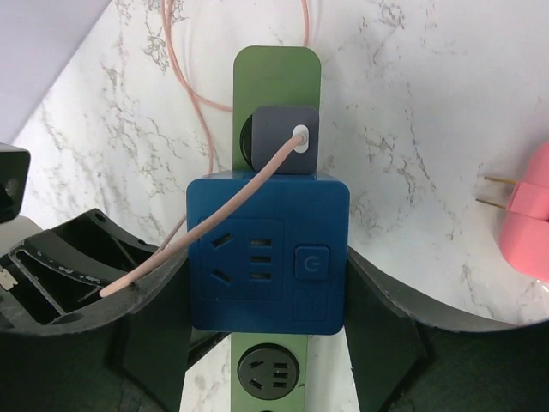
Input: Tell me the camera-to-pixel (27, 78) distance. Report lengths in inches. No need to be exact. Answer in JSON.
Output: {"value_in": 18}
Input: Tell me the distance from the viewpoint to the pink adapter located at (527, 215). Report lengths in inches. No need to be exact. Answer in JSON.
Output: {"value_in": 6}
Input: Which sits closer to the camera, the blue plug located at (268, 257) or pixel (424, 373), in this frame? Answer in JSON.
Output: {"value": "pixel (424, 373)"}
